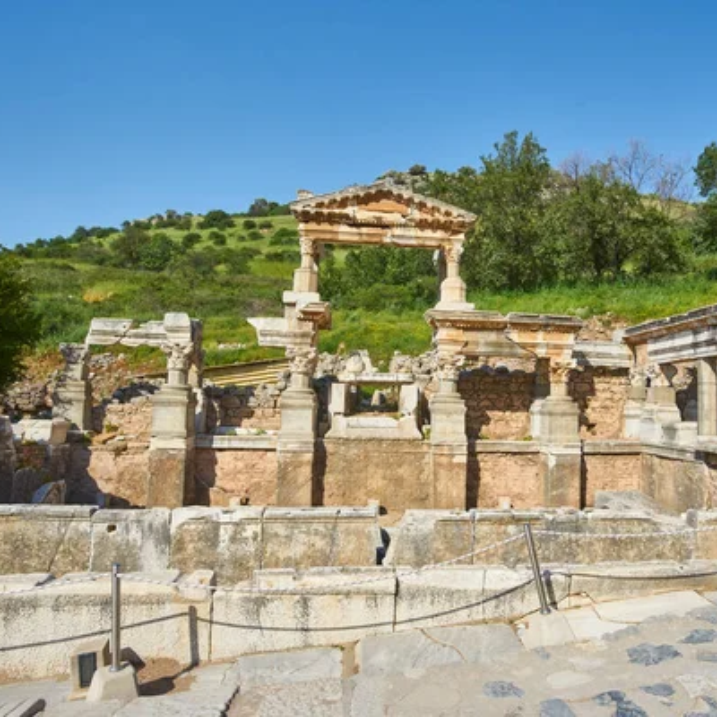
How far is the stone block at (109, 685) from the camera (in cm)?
398.0
